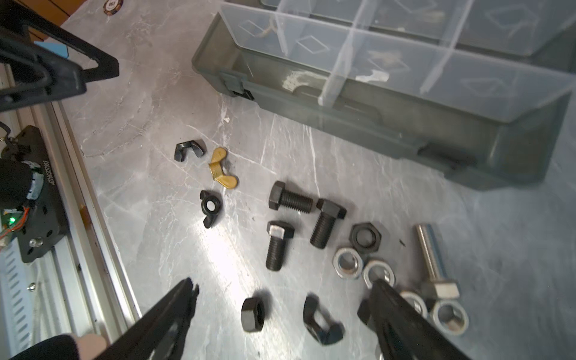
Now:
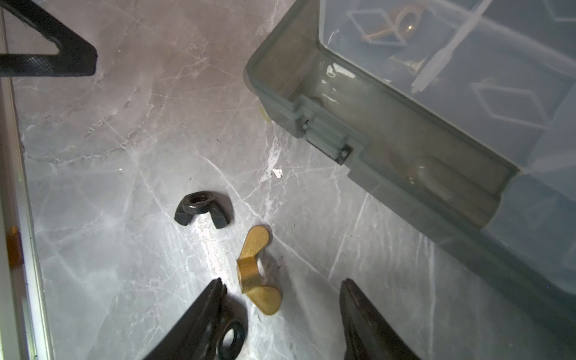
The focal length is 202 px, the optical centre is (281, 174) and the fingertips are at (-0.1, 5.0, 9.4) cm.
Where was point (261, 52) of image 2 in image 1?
[199, 53]
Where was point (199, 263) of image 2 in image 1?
[192, 179]
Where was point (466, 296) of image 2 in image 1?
[329, 148]
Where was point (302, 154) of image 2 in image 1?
[238, 105]
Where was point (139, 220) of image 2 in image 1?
[155, 168]
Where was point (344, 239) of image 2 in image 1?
[266, 141]
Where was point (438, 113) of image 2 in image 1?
[301, 62]
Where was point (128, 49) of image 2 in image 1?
[134, 81]
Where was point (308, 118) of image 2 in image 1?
[224, 75]
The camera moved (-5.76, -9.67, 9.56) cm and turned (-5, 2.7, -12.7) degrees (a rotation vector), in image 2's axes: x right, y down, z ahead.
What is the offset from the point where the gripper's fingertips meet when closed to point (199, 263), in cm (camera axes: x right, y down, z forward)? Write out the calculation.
In image 1: (192, 179)
Lens distortion: small
With the camera's turn undone = (192, 179) rotated by (5, -2.7, 12.7) degrees = (183, 140)
Parallax in y = 140 − 263 = -123 px
Pixels from centre = 140 − 174 = -34 px
Depth = (focal length × move down − pixels from centre × move ahead) ÷ parallax = (202 × (-9.67) − (-34) × 9.56) ÷ (-123) = (-1953.34 − (-325.04)) ÷ (-123) = -1628.3 ÷ (-123) = 13.2 cm
Right of the camera ≈ -5.4 cm
Down from the camera ≈ 5.5 cm
From the fingertips = (right, down, depth) − fingertips = (-5.4, 5.5, 13.2) − (-0.1, 5.0, 9.4) = (-5.3, 0.5, 3.8) cm
Between the fingers? no
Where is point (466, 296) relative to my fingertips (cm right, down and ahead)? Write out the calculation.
In image 1: (329, 148)
Lens distortion: small
With the camera's turn undone = (329, 148) rotated by (5, -2.7, 12.7) degrees = (326, 141)
Parallax in y = 141 − 296 = -155 px
Pixels from centre = 141 − 174 = -33 px
Depth = (focal length × move down − pixels from centre × move ahead) ÷ parallax = (202 × (-9.67) − (-33) × 9.56) ÷ (-155) = (-1953.34 − (-315.48)) ÷ (-155) = -1637.86 ÷ (-155) = 10.6 cm
Right of the camera ≈ 9.8 cm
Down from the camera ≈ 6.0 cm
From the fingertips = (right, down, depth) − fingertips = (9.8, 6.0, 10.6) − (-0.1, 5.0, 9.4) = (9.9, 1.0, 1.2) cm
Between the fingers? no
